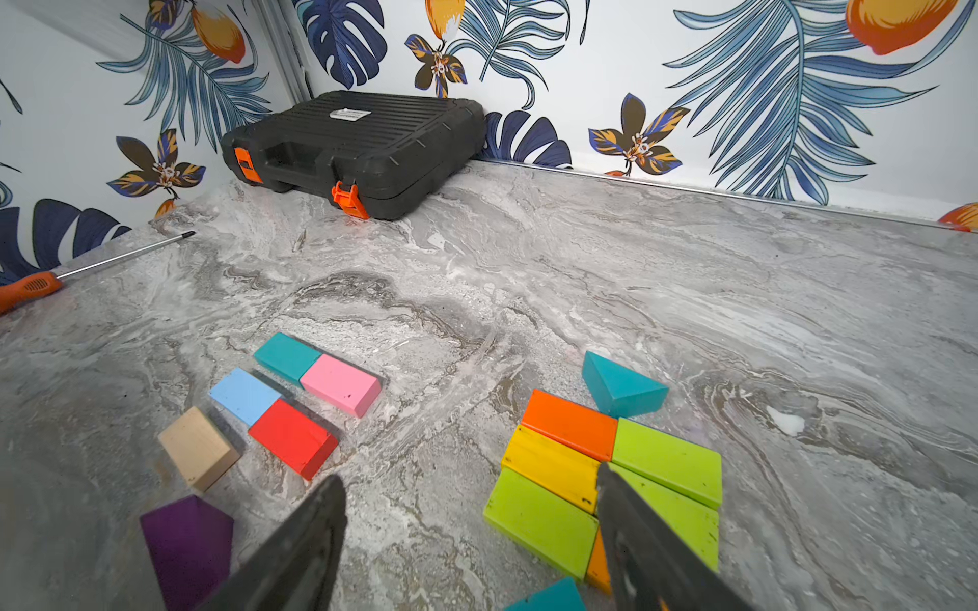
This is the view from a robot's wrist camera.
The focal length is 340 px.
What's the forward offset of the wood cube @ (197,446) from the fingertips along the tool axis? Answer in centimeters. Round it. The approach depth from the fingertips to the wood cube @ (197,446) is about 11 centimeters.
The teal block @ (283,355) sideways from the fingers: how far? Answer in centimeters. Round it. The lateral move that lines the hand up with the teal block @ (283,355) is 17 centimeters left.
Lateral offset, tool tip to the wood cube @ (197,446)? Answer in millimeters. The left-right offset of the wood cube @ (197,446) with respect to the end effector is 204 millimeters left.
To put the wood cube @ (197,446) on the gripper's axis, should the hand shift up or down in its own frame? In the gripper frame, the vertical direction toward the wood cube @ (197,446) is down.
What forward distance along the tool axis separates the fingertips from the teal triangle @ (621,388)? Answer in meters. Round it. Along where the gripper points, the separation between its tips and the teal triangle @ (621,388) is 0.12 meters.
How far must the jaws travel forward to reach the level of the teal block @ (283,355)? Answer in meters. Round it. Along where the gripper points, the separation between its tips and the teal block @ (283,355) is 0.18 meters.
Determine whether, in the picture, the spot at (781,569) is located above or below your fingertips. The spot at (781,569) appears below the fingertips in the picture.
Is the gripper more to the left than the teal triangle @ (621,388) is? yes
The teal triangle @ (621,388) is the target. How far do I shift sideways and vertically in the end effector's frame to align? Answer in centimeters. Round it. To line the gripper up with the teal triangle @ (621,388) in its own frame, it should move 10 centimeters right and 7 centimeters down.
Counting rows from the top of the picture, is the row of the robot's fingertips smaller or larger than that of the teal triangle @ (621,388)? The row number is larger for the robot's fingertips.
